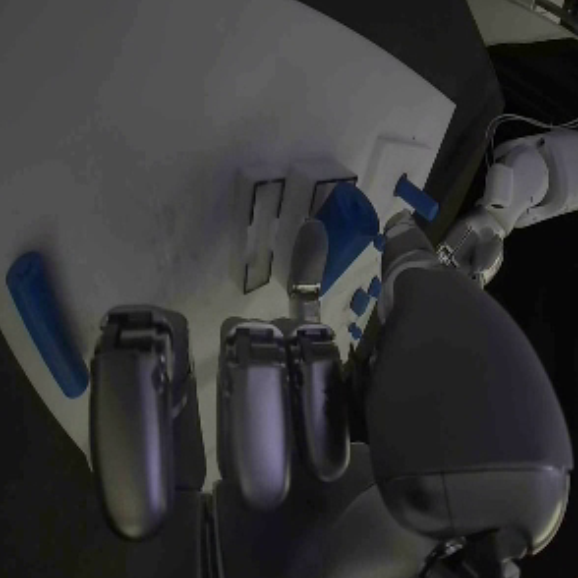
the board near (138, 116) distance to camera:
3 in
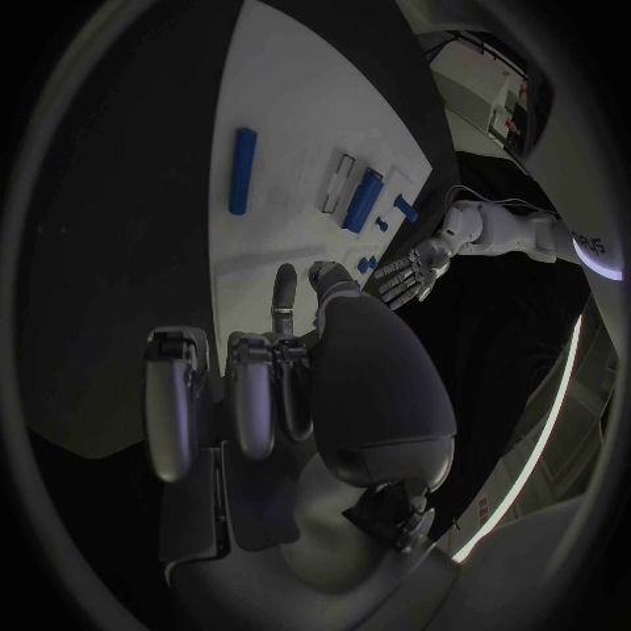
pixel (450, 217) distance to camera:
12 in
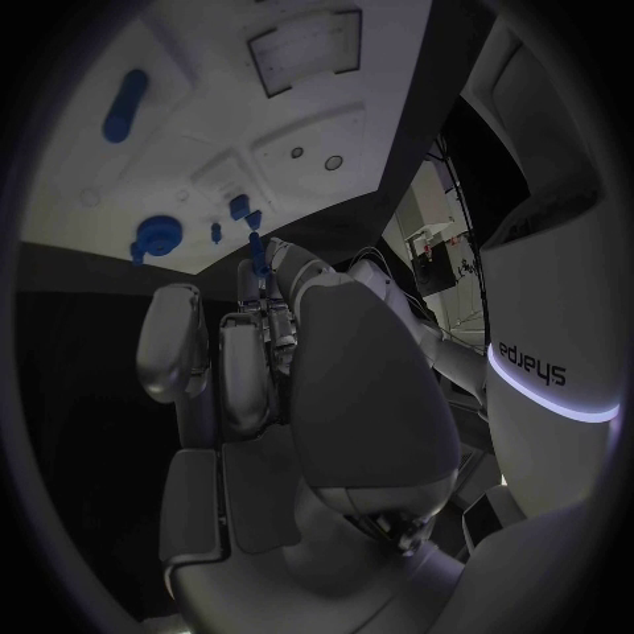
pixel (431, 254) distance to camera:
56 in
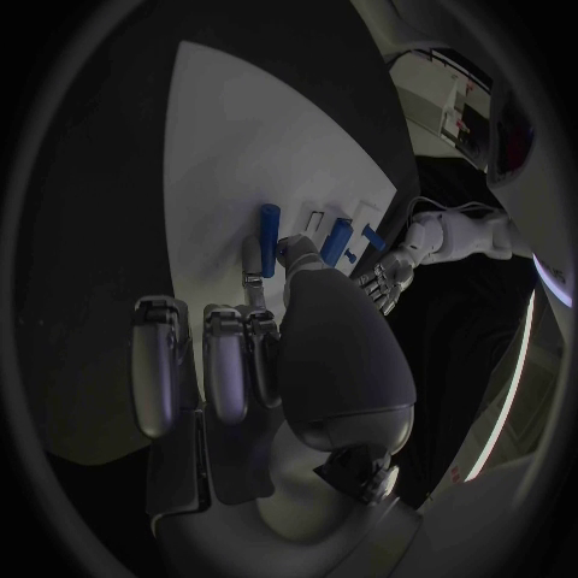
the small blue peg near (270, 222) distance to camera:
5 in
